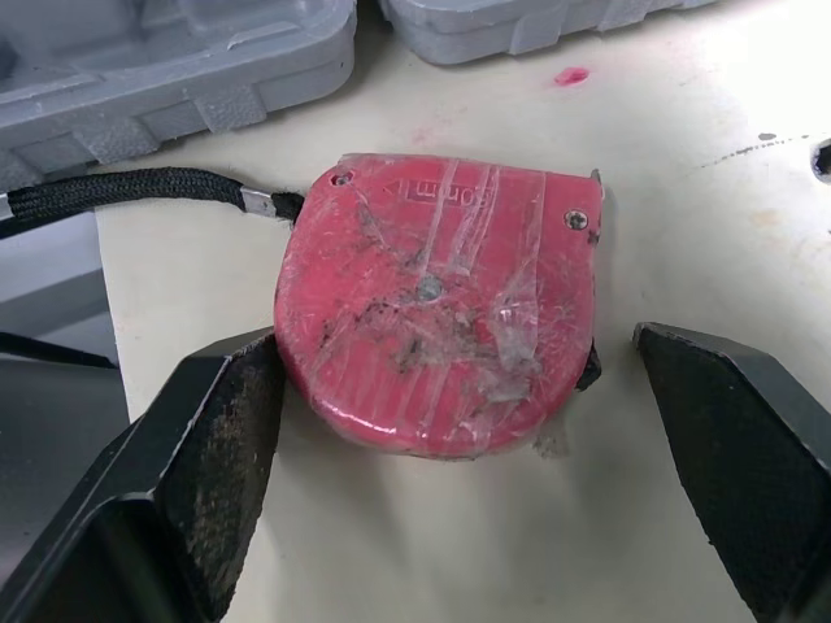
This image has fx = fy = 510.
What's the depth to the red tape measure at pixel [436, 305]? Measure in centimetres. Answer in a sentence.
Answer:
I'd estimate 8.5 centimeters.
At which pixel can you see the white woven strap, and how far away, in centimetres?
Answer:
I don't see any white woven strap in this image.
